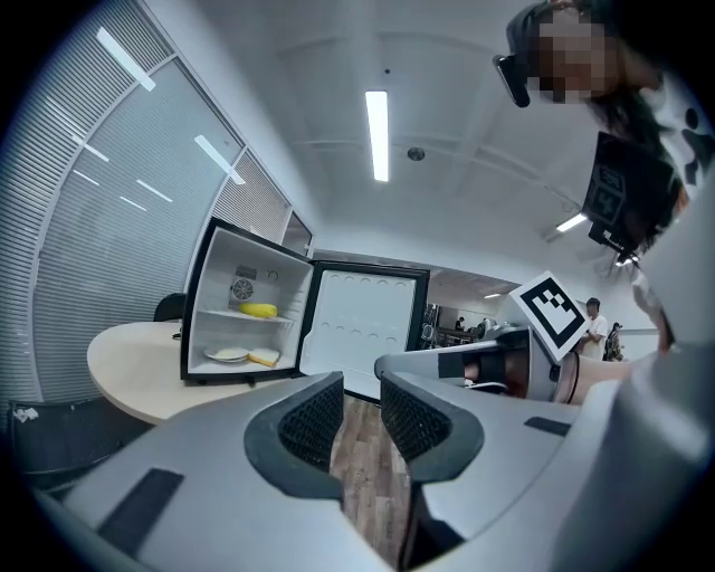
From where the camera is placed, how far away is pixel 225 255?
21.64 inches

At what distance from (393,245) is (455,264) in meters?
1.14

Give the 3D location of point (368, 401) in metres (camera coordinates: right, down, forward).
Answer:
(0.029, 0.350, 0.455)

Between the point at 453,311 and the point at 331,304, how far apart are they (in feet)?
12.68

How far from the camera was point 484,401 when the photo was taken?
0.186ft

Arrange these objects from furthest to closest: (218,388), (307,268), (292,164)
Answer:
(292,164) → (307,268) → (218,388)

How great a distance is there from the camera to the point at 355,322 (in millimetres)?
550

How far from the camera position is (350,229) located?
3.11 metres

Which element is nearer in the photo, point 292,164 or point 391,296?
point 391,296

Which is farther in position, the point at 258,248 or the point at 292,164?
the point at 292,164

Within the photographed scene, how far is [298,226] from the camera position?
2719mm

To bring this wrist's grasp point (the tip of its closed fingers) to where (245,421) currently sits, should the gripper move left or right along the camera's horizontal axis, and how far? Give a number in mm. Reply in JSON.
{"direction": "left", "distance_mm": 51}

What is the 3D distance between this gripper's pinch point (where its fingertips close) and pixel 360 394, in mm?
441

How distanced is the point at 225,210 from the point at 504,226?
4.41m

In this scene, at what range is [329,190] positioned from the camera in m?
3.23

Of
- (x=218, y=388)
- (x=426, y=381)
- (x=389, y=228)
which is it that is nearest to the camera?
(x=426, y=381)

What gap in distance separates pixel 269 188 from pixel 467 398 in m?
2.38

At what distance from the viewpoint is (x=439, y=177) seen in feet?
8.24

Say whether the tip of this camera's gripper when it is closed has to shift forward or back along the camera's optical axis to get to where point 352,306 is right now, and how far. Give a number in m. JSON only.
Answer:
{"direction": "forward", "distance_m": 0.455}

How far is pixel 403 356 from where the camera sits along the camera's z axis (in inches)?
4.49

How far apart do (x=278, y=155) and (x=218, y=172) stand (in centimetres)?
95.4

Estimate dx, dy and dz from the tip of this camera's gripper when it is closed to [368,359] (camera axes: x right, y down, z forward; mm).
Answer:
(22, 175, 396)

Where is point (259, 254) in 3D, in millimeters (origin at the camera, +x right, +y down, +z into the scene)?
(-361, -119, 560)

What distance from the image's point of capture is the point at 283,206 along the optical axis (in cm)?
208.8

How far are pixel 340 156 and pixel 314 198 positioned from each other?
2.799 feet

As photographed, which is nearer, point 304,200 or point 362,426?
point 362,426

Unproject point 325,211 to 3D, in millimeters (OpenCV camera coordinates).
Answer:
(-672, -1544, 3261)
